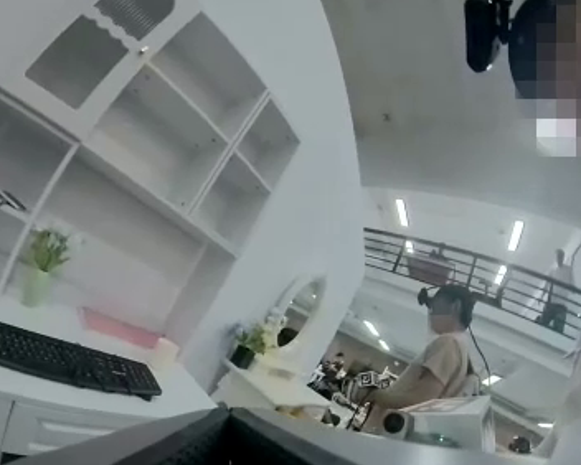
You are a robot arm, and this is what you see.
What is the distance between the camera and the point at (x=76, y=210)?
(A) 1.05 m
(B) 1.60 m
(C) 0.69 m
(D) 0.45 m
(C)
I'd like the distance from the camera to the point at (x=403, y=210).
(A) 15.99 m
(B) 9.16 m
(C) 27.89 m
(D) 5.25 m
(D)
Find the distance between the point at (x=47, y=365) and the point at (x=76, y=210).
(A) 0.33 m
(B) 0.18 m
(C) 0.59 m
(C)
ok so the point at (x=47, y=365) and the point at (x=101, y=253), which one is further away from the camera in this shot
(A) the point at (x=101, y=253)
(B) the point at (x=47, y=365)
(A)
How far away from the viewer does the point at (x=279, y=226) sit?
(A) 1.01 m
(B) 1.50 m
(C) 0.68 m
(B)
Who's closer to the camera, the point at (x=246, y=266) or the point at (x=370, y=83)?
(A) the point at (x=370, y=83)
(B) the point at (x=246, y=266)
(B)
